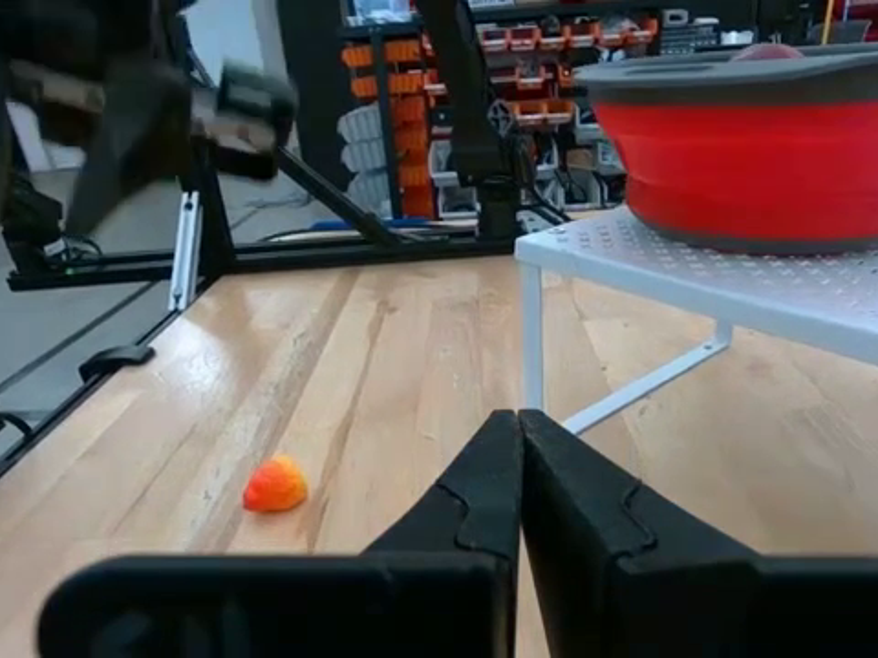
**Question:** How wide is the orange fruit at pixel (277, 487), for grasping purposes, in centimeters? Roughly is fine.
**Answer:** 3 cm

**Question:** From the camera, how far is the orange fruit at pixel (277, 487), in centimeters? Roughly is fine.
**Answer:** 34 cm

